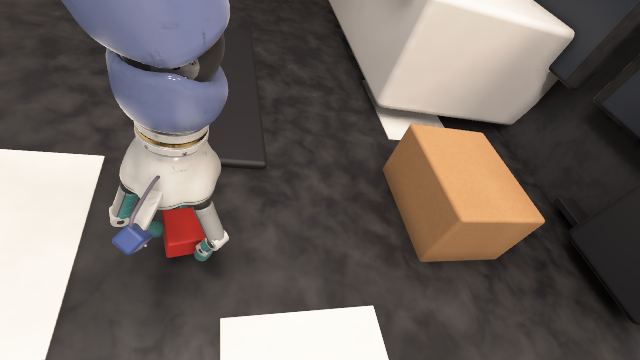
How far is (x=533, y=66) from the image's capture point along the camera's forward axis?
742 mm

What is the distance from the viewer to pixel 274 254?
0.470 metres

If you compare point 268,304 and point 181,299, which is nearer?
point 181,299

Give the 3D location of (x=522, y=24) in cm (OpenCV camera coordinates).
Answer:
(39.2, -30.1, 65.7)

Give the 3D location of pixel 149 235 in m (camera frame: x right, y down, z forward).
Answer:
(-0.137, 0.045, 0.273)

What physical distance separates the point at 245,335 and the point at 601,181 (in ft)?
2.445

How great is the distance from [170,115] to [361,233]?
1.216 feet

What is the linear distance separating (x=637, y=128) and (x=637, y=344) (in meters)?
0.377

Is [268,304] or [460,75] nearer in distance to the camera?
[268,304]

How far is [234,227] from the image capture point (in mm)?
480

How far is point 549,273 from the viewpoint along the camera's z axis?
23.95 inches

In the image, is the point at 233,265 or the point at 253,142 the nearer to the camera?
the point at 233,265

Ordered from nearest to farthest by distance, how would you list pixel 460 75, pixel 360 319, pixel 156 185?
pixel 156 185 → pixel 360 319 → pixel 460 75

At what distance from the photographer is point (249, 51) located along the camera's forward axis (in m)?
0.767

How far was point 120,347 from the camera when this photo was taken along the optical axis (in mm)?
348

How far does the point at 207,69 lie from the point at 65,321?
1.016 ft

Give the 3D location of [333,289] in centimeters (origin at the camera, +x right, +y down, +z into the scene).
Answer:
(1.8, 14.9, 46.2)

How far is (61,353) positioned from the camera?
33.1 cm

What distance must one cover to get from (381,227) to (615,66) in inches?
24.73

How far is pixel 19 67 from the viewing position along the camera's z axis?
0.557 meters

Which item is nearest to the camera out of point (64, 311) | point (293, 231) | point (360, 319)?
point (64, 311)

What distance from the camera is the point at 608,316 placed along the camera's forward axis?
582 mm

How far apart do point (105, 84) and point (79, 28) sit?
0.185m
